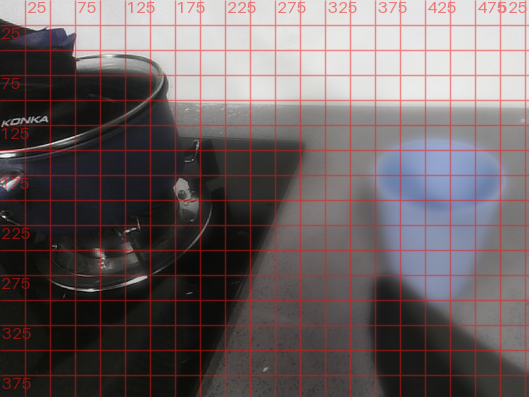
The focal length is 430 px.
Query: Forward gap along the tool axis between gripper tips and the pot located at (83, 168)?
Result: 19.8 cm
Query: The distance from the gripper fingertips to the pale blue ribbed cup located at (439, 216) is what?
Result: 17.4 cm
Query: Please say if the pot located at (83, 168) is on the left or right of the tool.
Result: Left
